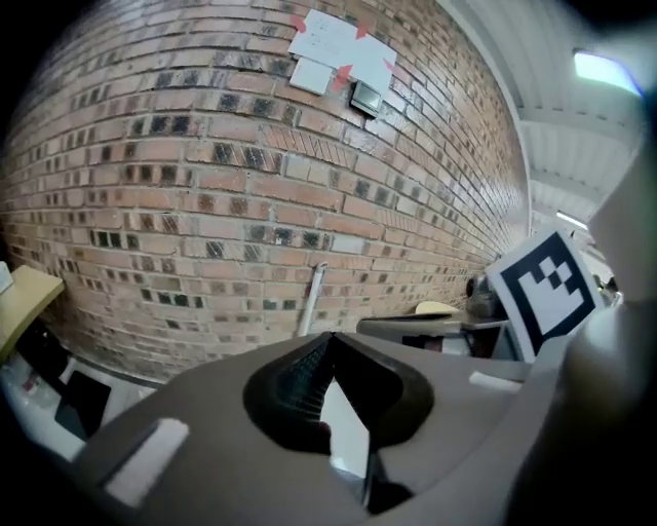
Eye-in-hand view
Q: please estimate depth for the broom at (311,299)
Answer in meters. Leave out the unit.
A: 0.504
Q: Please verify whether the lens is less than 0.3 m from the spot at pixel (368,290).
A: no
Q: Given 2.1 m, is the spot at pixel (443,292) nearer the camera than that?
A: yes
